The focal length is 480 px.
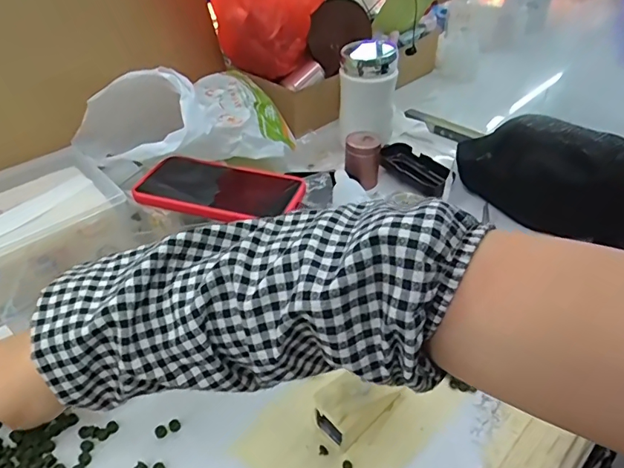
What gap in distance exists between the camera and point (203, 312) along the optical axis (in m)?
0.28

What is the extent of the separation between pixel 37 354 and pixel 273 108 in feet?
1.37

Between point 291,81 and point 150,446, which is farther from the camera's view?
point 291,81

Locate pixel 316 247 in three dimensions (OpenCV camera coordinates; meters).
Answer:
(0.003, 0.007, 0.259)

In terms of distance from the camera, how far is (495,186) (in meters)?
0.58

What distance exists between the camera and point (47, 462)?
0.36 m

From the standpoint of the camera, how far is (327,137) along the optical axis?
74.3cm

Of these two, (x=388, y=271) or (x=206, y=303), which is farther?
(x=206, y=303)

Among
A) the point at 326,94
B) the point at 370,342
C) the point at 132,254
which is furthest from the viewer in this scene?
the point at 326,94

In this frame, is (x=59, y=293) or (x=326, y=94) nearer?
(x=59, y=293)

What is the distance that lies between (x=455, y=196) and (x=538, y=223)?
110 mm

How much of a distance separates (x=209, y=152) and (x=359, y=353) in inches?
14.84

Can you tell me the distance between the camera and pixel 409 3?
753mm

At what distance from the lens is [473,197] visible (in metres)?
0.62

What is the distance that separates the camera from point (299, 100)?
691mm

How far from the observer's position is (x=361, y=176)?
61.9 centimetres

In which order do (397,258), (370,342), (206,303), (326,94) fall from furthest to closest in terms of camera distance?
1. (326,94)
2. (206,303)
3. (370,342)
4. (397,258)

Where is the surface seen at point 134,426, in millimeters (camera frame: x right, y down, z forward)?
(-143, 155, 383)

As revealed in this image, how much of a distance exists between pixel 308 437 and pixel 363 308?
182 millimetres

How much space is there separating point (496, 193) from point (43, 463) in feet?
1.76

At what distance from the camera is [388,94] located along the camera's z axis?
647mm

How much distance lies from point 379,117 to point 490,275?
1.603 ft

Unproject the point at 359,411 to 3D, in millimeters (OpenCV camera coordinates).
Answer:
(35, 133, 356)
